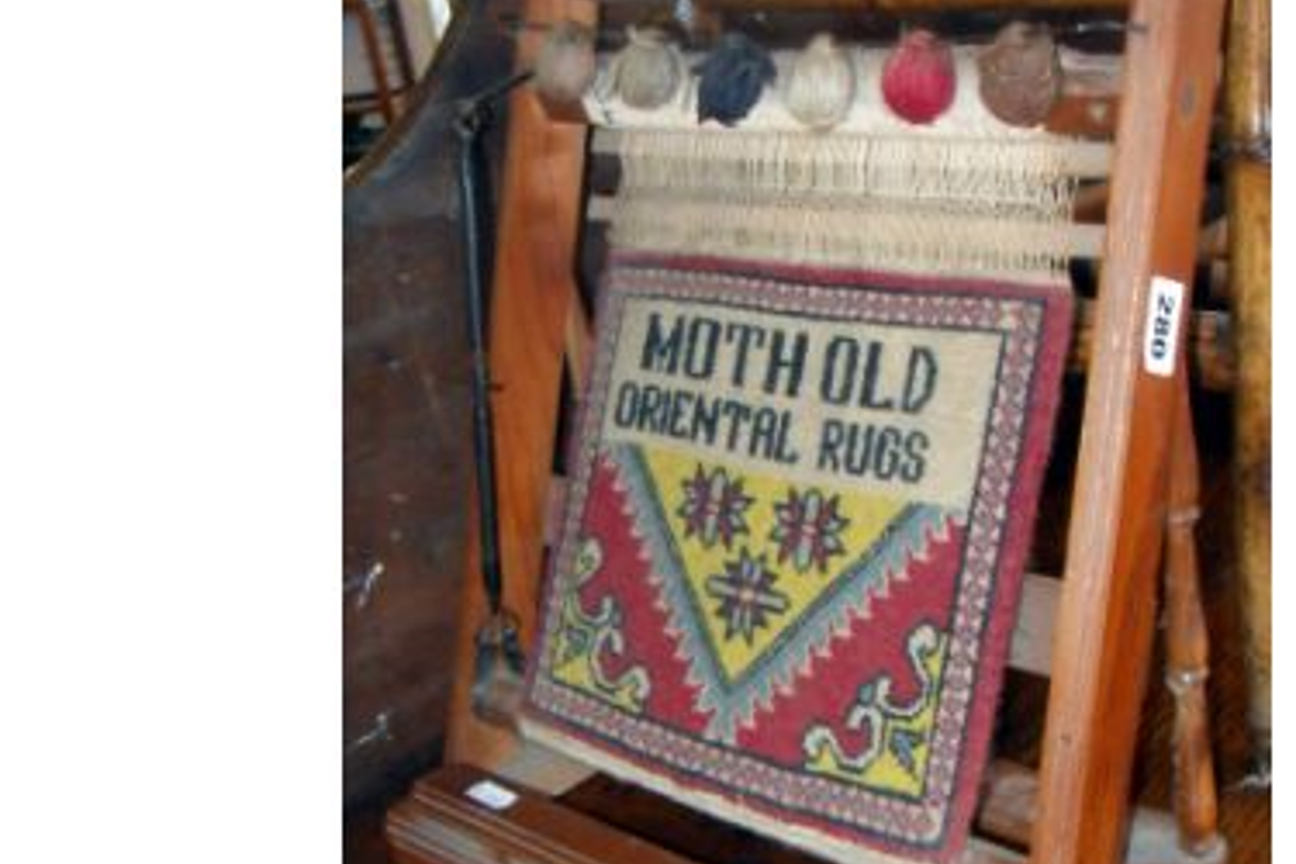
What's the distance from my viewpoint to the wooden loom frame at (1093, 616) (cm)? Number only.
75.4
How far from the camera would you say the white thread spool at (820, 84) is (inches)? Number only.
31.3
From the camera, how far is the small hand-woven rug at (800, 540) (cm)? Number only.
85.2
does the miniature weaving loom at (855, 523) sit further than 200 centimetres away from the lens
No.
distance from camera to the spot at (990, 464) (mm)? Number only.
800
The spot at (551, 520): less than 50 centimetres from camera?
No.
